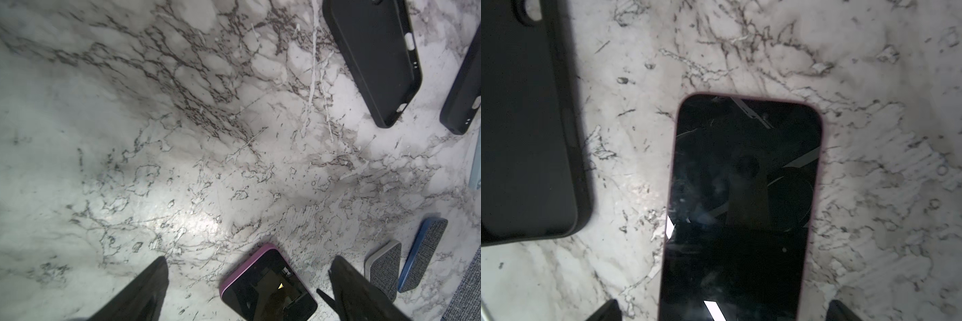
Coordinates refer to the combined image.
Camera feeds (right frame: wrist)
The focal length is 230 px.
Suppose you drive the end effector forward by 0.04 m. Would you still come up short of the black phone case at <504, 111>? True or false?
True.

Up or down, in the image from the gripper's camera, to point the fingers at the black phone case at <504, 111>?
Shift up.

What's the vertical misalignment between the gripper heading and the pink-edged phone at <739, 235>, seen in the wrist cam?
Moving 0.012 m up aligns it.

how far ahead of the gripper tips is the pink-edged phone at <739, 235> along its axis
Estimated 0.033 m.

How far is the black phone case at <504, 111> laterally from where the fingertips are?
0.117 m left to line up with the black phone case at <504, 111>.

